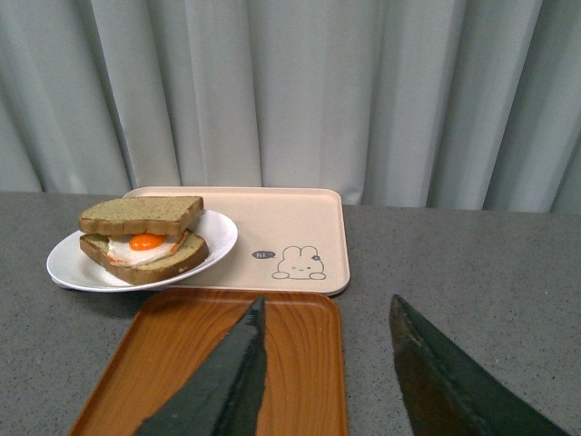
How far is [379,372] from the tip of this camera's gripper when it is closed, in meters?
0.279

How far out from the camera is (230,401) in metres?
0.066

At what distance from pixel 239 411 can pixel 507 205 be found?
27.09 inches

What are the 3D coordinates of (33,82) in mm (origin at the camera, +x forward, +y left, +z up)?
(568, 410, 222)

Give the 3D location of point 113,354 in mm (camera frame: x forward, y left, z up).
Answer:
(351, 173, -130)

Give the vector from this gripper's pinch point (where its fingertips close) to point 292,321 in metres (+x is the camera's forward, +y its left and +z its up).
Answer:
(0.292, 0.006, -0.085)

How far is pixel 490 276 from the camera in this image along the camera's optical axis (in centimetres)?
45.9

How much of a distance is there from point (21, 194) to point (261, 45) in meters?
0.522

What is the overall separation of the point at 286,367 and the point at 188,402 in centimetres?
30.2

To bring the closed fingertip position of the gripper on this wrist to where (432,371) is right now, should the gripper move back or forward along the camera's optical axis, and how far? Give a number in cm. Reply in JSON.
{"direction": "back", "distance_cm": 2.4}

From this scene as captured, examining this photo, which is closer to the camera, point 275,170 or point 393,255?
point 393,255

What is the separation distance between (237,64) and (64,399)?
1.507ft

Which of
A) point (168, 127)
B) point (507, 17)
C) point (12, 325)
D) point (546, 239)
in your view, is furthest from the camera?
point (168, 127)

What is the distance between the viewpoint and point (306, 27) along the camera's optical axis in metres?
0.501

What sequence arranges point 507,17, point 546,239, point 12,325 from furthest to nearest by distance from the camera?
point 546,239, point 507,17, point 12,325

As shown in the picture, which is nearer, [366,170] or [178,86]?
[178,86]

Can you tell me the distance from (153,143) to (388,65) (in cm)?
39.4

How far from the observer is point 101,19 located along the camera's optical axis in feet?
1.643

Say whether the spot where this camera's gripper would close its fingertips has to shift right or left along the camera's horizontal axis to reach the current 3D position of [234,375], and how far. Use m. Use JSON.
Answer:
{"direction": "left", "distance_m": 0.019}

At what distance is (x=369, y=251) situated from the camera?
505mm

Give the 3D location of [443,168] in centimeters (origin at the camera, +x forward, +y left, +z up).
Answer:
(62.3, -26.3, 9.3)

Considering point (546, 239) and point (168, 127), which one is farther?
point (168, 127)

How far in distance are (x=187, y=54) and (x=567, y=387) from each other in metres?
0.612

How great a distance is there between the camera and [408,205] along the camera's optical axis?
637 mm

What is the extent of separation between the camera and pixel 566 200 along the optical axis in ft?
2.000

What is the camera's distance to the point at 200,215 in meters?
0.528

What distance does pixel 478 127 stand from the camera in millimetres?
563
